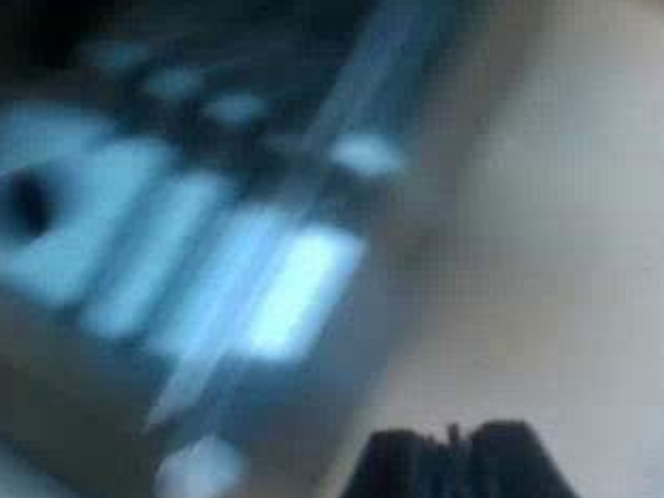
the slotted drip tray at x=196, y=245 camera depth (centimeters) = 28.5
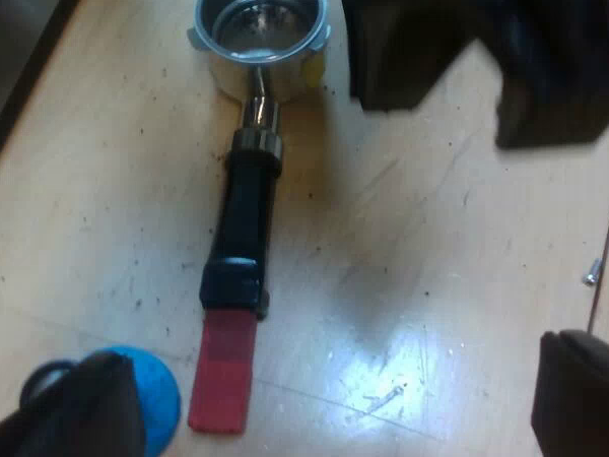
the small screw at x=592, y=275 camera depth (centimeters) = 27.5
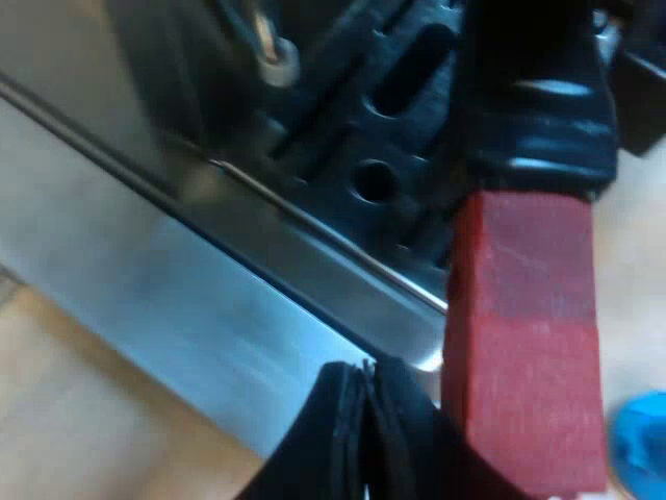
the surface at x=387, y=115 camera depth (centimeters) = 26.2
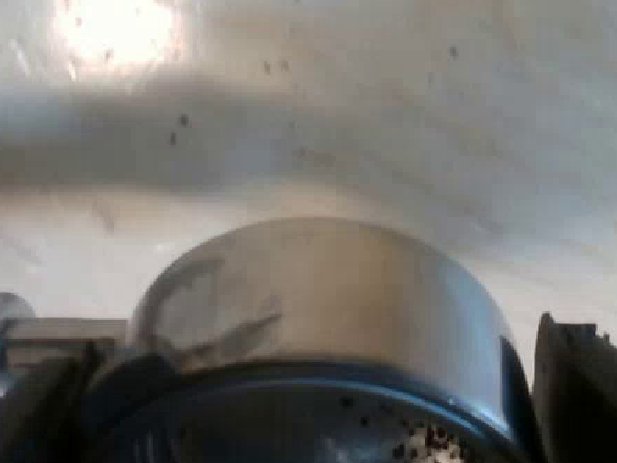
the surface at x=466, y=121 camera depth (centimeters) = 16.5
